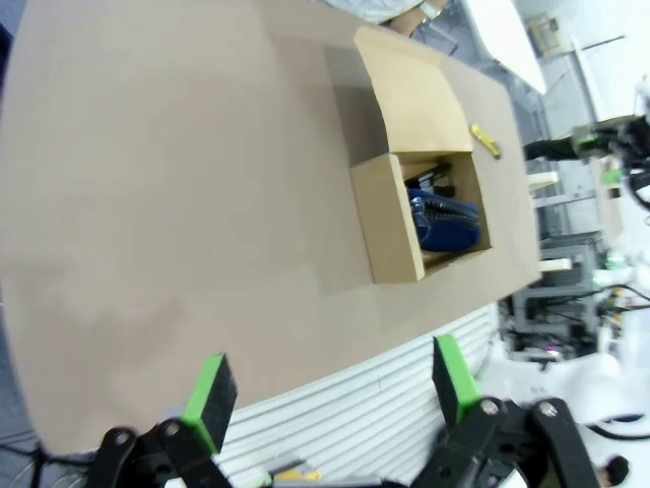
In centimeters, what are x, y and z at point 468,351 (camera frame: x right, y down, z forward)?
(39.6, 27.9, 93.4)

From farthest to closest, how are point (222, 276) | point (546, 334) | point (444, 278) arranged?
point (546, 334)
point (444, 278)
point (222, 276)

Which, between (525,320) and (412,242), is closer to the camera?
(412,242)

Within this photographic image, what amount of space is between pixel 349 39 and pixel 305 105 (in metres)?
0.193

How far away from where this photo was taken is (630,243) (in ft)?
8.239

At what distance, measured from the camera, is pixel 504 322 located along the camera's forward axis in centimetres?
262.3

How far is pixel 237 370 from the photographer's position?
41.2 cm

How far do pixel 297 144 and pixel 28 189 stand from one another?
0.345m

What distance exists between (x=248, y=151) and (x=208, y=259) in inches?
5.69

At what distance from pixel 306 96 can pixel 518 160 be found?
2.458 feet

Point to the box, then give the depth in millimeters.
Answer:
(395, 235), 505 millimeters

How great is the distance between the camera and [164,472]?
0.296 ft

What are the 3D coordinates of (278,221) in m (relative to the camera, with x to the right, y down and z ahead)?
(-0.058, -0.036, 0.465)

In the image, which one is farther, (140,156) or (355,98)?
(355,98)

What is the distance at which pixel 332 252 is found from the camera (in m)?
0.513

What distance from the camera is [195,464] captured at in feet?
0.260

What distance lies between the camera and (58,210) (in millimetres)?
306

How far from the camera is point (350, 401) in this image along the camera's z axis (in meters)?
0.675
